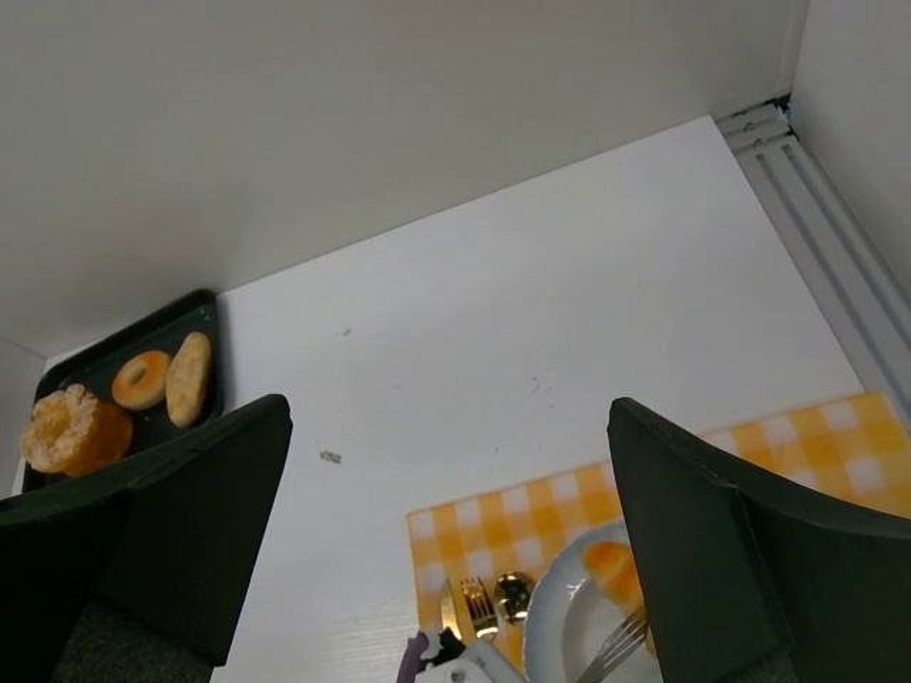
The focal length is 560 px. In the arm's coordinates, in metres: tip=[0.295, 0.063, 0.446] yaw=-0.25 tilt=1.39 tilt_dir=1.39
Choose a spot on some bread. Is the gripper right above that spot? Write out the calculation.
Bread: pixel (614, 567)
Where the gripper would land: (636, 577)
Error right in the image ≈ -0.012 m
Error up in the image ≈ 0.003 m
Image right, in the arm's axes = (cos(yaw), sin(yaw)) = (cos(-0.25), sin(-0.25)) = (0.969, -0.247)
Image up, in the arm's axes = (-sin(yaw), cos(yaw)) = (0.247, 0.969)
Move = error right · image right + error up · image up = -0.012 · (0.969, -0.247) + 0.003 · (0.247, 0.969) = (-0.011, 0.006) m
Goal = tip + move = (0.295, 0.063) + (-0.011, 0.006) = (0.284, 0.069) m
Length of the move = √((-0.011)² + 0.006²) = 0.013 m
Lined up (within 0.02 m)? 0.013 < 0.02, so yes
